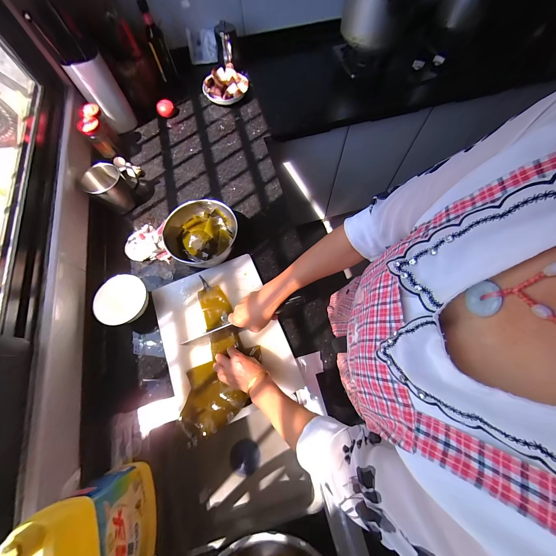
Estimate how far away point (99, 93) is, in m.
0.776
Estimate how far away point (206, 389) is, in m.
0.568
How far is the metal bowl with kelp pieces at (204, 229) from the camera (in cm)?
68.6
